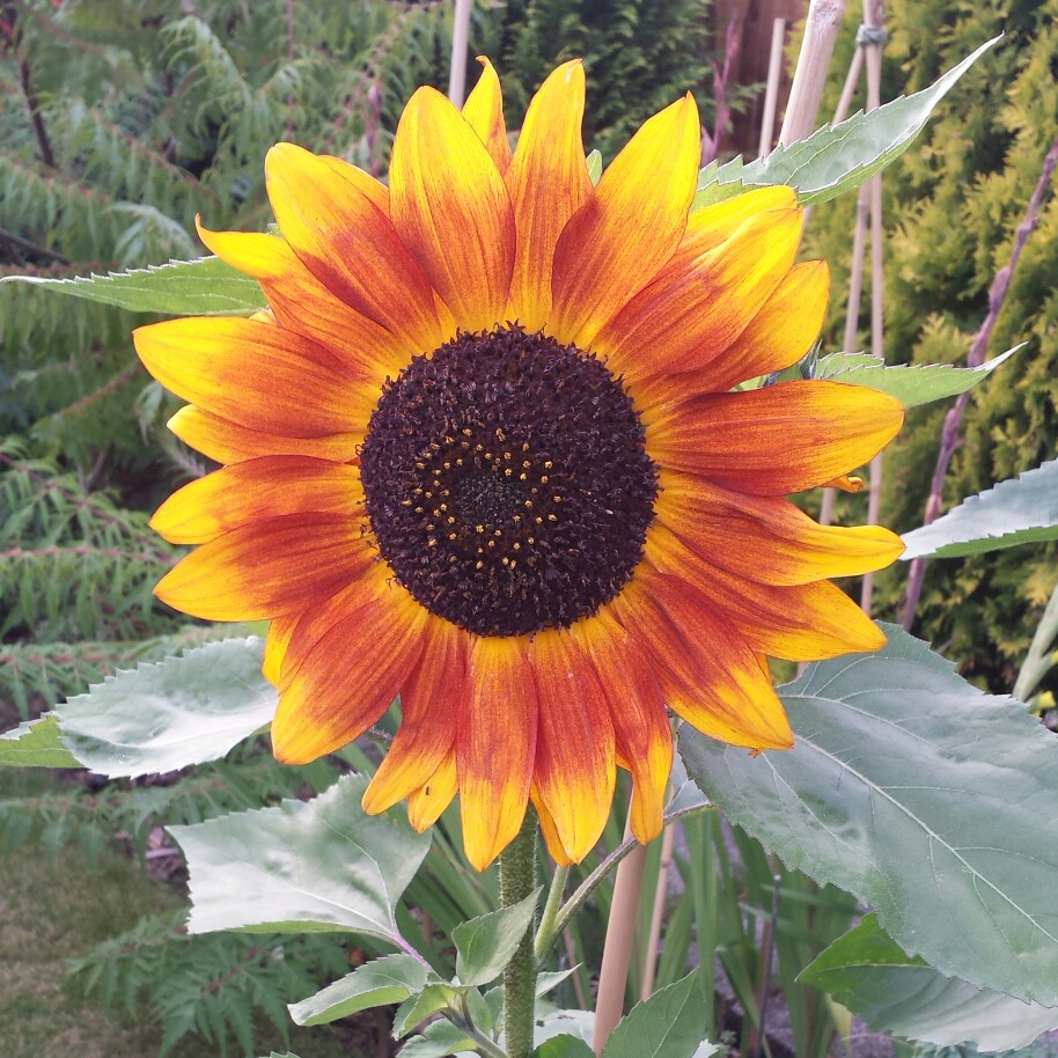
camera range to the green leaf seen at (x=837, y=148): 309 millimeters.
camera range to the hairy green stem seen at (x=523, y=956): 359 millimeters.
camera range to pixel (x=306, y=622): 321 millimeters.
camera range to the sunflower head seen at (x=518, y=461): 319 millimeters.
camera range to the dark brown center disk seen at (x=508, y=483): 321 millimeters.
